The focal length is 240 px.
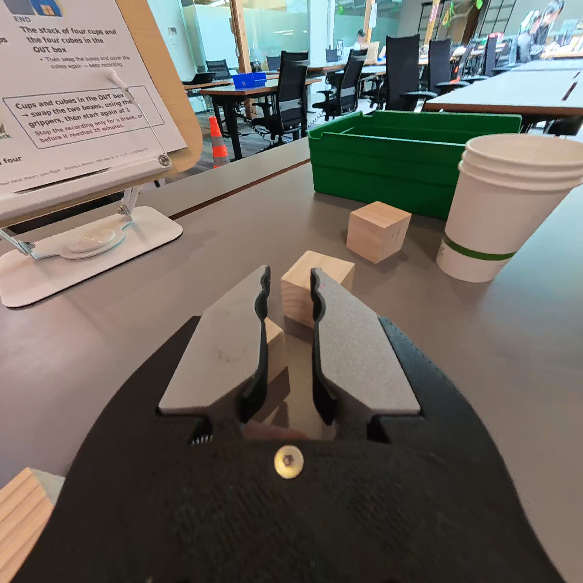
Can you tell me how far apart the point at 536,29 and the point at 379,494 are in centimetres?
629.2

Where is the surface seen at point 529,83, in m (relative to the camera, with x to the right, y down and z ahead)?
(1.719, -1.508, 1.770)

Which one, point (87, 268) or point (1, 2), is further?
point (87, 268)

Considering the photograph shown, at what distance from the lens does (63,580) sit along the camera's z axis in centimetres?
3.6

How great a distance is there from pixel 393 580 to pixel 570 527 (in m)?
0.183

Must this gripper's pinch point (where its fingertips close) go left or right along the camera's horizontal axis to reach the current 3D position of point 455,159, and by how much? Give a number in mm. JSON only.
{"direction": "right", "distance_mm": 207}

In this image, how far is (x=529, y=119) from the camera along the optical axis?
1223mm

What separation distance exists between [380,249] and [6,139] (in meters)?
0.372

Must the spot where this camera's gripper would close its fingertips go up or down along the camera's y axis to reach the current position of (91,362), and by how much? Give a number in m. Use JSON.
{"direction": "down", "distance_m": 0.079}

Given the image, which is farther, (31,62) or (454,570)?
(31,62)

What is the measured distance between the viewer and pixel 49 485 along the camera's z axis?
121mm

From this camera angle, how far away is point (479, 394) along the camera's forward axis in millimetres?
183

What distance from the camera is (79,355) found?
0.753 feet

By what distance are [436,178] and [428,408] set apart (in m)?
0.369

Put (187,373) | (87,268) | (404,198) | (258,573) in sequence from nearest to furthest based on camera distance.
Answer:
1. (258,573)
2. (187,373)
3. (87,268)
4. (404,198)

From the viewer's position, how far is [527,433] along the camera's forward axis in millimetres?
163

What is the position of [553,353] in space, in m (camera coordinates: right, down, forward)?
(0.218, 0.052, 0.203)

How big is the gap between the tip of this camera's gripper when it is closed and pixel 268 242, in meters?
0.210

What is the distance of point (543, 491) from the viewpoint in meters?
0.141

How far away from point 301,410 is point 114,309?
0.232m

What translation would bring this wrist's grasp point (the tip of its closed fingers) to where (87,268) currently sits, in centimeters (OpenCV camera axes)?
(-27.1, -1.6, 17.2)

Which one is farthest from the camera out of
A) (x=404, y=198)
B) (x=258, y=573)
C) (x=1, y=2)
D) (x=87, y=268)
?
(x=404, y=198)

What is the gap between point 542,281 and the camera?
264mm

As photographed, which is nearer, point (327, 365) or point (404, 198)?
point (327, 365)

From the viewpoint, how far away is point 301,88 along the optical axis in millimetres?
2712

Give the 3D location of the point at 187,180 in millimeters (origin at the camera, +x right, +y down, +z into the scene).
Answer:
(-241, -255, 564)

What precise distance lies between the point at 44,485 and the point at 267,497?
0.147 metres
